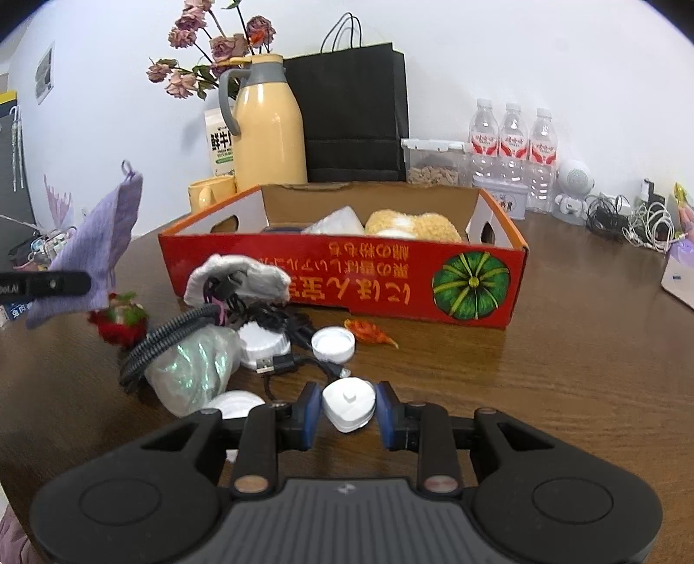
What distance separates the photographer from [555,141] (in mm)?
478

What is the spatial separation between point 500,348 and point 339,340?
122 mm

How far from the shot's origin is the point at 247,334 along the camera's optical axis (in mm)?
224

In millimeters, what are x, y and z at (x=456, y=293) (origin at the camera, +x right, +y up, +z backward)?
(82, 14, -235)

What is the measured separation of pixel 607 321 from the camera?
243mm

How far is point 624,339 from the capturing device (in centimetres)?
21.8

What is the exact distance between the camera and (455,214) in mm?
414

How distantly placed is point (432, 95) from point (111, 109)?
123.0cm

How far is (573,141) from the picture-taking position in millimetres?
489

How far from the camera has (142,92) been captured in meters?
0.767

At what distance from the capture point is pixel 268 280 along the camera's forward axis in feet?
0.715

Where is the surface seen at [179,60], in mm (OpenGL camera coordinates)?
(-527, 789, -666)

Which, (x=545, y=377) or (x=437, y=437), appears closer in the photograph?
(x=437, y=437)

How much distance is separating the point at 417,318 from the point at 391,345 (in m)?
0.039

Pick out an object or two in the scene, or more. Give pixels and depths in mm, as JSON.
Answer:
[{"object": "yellow thermos", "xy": [266, 126], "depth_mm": 484}, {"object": "white packet", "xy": [334, 223], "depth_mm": 263}, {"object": "shiny bag", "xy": [190, 369], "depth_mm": 166}, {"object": "white cloth", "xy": [262, 280], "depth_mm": 217}, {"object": "red cardboard box", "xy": [347, 277], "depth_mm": 250}]

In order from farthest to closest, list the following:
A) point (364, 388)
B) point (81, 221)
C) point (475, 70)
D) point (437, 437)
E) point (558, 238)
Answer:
1. point (81, 221)
2. point (475, 70)
3. point (558, 238)
4. point (364, 388)
5. point (437, 437)
